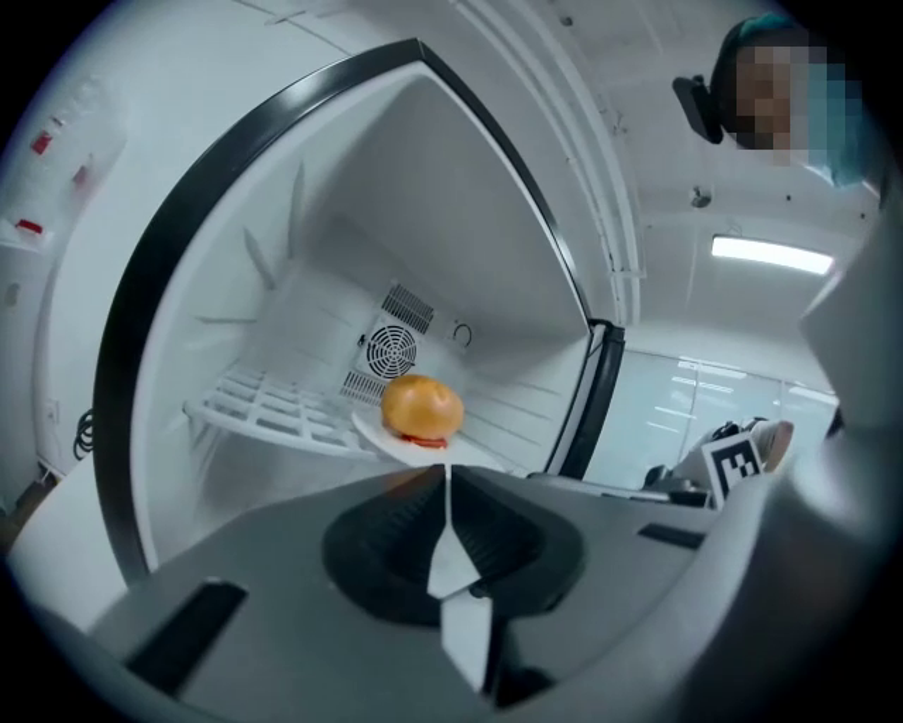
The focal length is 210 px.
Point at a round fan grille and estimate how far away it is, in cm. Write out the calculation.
Location: (392, 348)
Opposite edges: (367, 352), (415, 352)
Size in pixels = 415 - 367 = 48 px
True size ~ 7.5 cm
Distance = focal length * true size / size in pixels = 210 * 7.5 / 48 = 32.8 cm
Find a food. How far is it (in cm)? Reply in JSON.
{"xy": [421, 410], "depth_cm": 16.2}
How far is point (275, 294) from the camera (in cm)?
19.4
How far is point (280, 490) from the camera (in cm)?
21.7
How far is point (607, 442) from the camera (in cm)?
214.8
